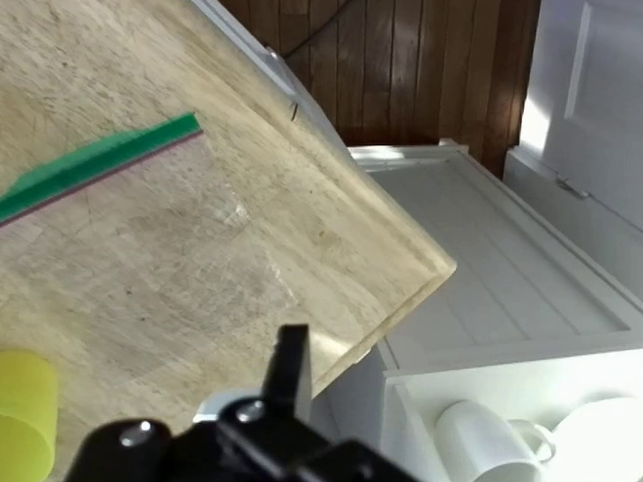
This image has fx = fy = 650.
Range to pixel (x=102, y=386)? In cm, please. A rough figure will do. 52 cm
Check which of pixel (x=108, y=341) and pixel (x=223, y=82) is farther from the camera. pixel (x=108, y=341)
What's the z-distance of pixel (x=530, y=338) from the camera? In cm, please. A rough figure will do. 71 cm
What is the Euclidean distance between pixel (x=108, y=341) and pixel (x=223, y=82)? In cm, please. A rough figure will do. 22 cm
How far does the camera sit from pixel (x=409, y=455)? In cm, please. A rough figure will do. 65 cm
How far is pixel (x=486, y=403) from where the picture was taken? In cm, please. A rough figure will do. 67 cm
